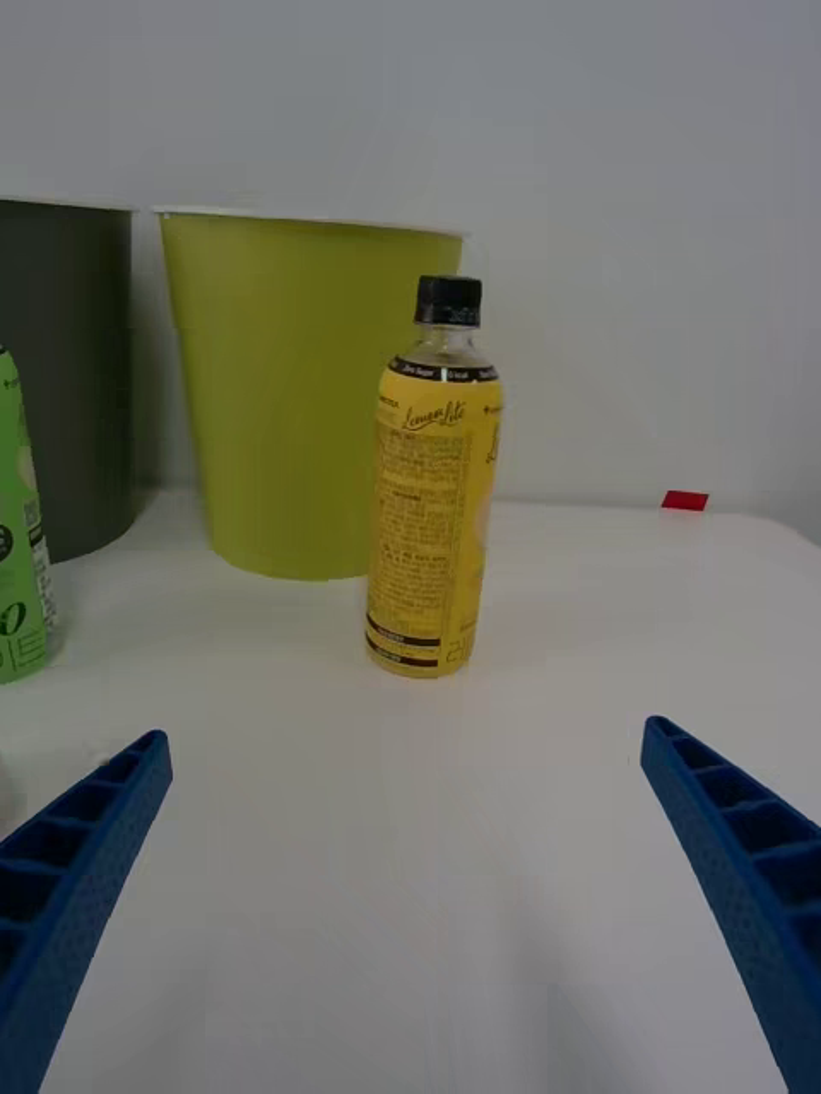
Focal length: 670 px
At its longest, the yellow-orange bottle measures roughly 20.4 centimeters.
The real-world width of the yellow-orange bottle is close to 5.9 centimeters.
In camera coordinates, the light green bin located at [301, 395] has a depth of 40.4 centimeters.
